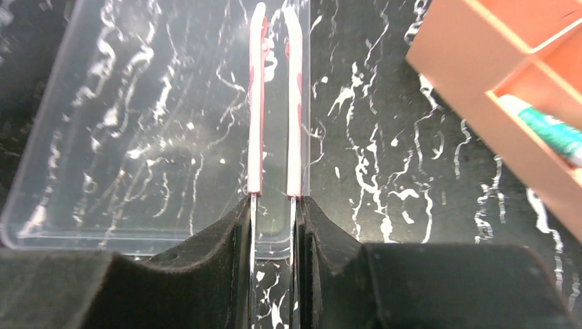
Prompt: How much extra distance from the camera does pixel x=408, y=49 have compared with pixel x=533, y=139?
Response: 0.079 metres more distance.

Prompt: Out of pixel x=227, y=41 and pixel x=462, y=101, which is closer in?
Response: Going with pixel x=462, y=101.

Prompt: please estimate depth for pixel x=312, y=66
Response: Close to 0.297 metres.

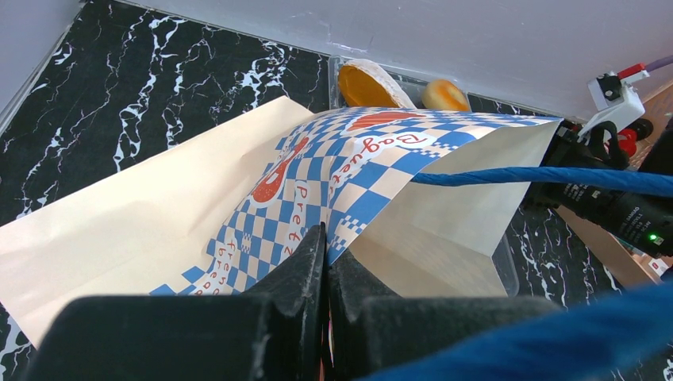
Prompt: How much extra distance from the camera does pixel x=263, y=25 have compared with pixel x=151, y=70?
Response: 0.083 metres more distance.

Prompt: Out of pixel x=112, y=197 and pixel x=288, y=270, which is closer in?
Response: Going with pixel x=288, y=270.

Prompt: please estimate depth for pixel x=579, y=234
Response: Close to 0.522 metres.

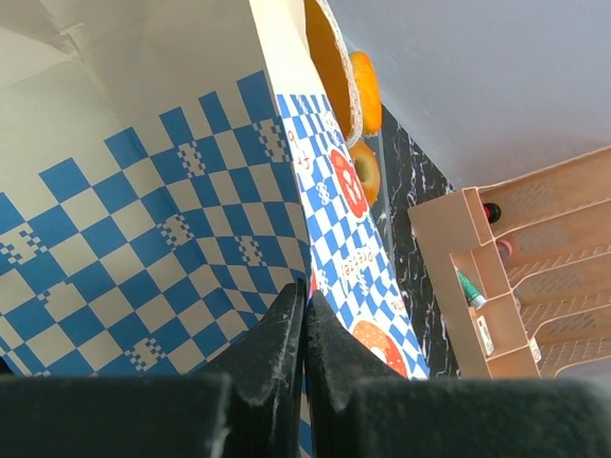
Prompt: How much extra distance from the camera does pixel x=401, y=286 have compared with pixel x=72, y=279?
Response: 0.420 metres more distance.

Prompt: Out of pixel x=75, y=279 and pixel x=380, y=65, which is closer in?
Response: Going with pixel x=75, y=279.

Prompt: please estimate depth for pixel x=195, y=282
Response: Close to 0.207 metres.

